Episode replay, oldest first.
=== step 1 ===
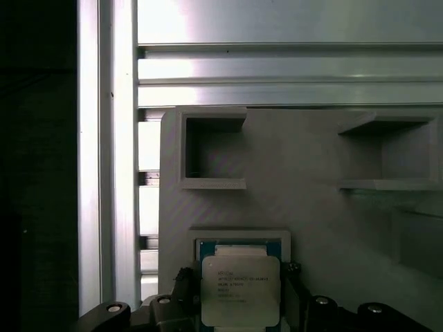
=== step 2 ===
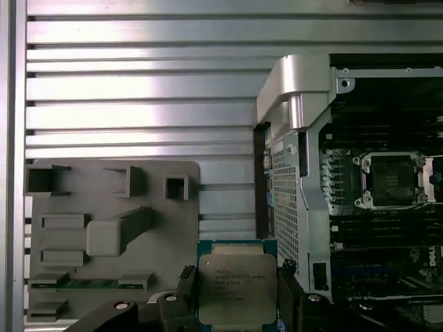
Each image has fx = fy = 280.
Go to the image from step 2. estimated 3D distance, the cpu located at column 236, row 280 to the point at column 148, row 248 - 23.8 cm
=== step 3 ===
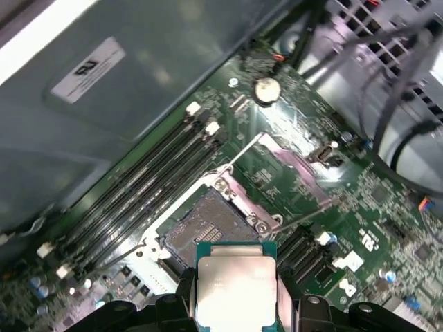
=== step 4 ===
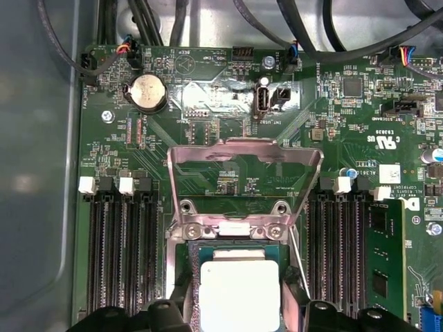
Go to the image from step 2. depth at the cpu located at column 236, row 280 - 14.8 cm
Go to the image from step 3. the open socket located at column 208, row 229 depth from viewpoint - 21.3 cm
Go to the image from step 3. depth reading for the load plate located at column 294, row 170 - 21.9 cm
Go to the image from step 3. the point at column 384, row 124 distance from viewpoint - 17.7 cm
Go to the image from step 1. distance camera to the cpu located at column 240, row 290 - 14.4 cm
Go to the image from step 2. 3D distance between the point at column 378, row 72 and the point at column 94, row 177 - 33.5 cm
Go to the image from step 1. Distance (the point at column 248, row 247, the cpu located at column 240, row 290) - 2.2 cm
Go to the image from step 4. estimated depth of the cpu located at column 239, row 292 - 14.0 cm
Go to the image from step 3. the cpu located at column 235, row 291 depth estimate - 14.8 cm
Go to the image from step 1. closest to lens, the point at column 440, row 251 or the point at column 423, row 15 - The point at column 440, row 251
